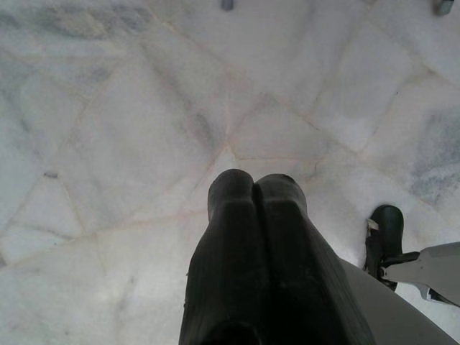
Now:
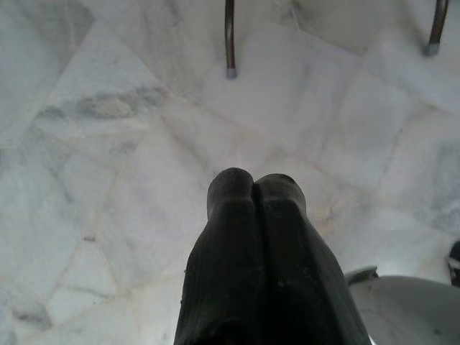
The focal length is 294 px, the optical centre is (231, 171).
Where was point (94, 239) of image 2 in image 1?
[56, 176]
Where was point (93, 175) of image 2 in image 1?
[57, 103]
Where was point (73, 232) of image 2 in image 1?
[31, 166]
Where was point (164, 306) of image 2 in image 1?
[133, 251]
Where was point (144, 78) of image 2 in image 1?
out of view
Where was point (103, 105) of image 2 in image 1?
[70, 20]
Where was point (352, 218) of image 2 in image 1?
[335, 177]
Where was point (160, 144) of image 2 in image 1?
[138, 76]
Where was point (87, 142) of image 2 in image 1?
[49, 63]
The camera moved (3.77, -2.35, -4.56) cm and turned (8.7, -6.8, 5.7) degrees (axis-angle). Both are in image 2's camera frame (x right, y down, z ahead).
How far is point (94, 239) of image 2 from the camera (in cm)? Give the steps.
In image 1: (56, 176)
Lens distortion: small
Without the rotation = (56, 176) rotated by (-8.7, 6.8, -5.7) degrees = (101, 235)
Disparity in x = 101 - 94 = 7 px, too small to triangulate
Depth ≈ 72.8 cm
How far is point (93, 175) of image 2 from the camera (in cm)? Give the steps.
In image 1: (57, 103)
Lens distortion: small
Without the rotation = (57, 103) rotated by (-8.7, 6.8, -5.7) degrees = (101, 166)
Disparity in y = 166 - 175 = -9 px, too small to triangulate
Depth ≈ 75.1 cm
